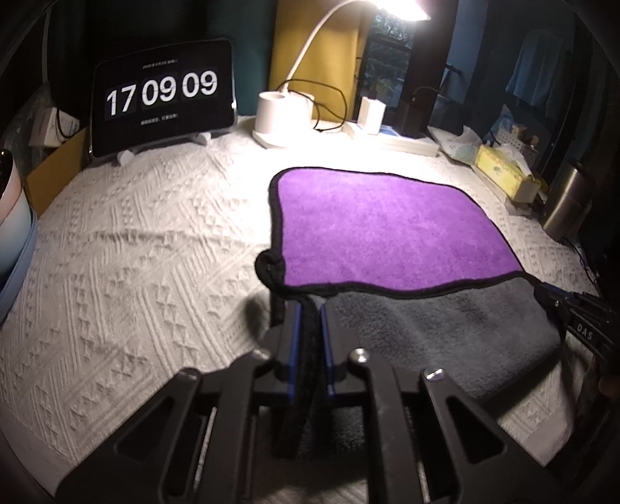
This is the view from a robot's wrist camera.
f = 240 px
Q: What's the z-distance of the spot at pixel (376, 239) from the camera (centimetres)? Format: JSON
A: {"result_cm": 20.9}
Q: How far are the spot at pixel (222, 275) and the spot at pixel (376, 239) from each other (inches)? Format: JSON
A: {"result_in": 5.3}
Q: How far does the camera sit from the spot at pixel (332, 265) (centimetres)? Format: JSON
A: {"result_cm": 18.1}
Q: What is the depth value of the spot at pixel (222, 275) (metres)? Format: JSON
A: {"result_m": 0.166}
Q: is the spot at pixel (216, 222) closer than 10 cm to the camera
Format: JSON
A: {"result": false}
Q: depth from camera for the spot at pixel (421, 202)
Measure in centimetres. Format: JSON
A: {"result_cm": 26.7}
